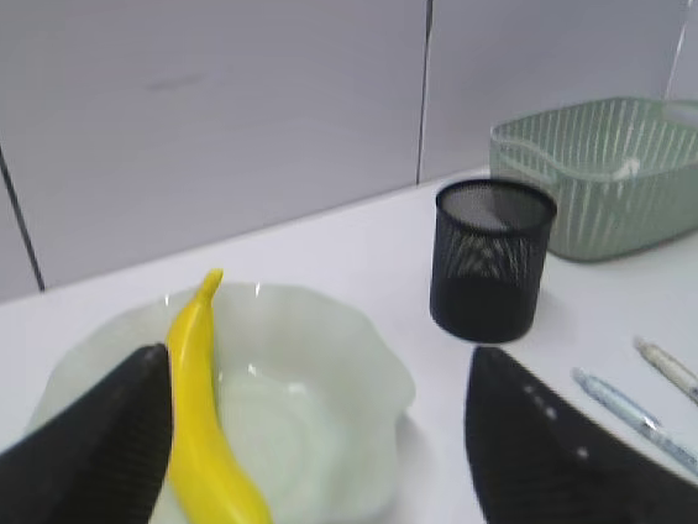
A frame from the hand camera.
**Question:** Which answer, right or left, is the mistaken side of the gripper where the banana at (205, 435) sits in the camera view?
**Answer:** Right.

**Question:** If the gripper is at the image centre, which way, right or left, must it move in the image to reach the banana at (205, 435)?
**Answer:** Left.

